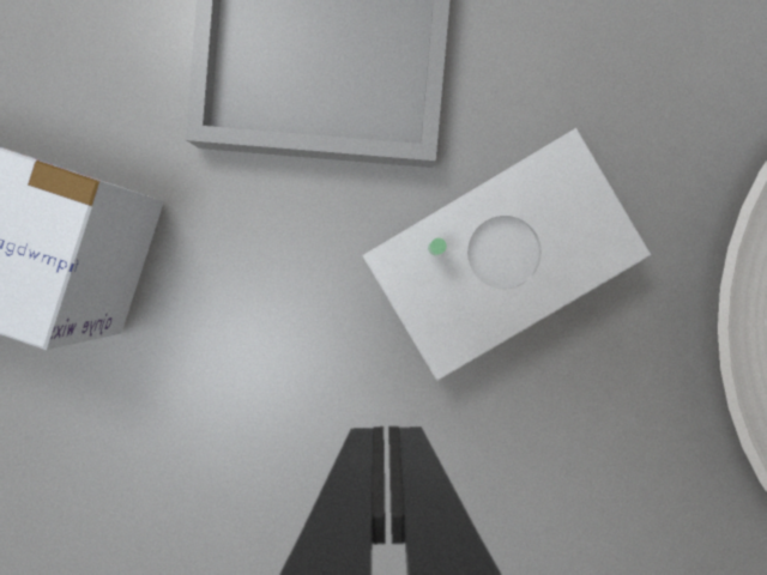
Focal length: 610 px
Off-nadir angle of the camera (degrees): 2
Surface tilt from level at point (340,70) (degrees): 0
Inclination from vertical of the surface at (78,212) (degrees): 89
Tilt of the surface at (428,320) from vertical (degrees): 90
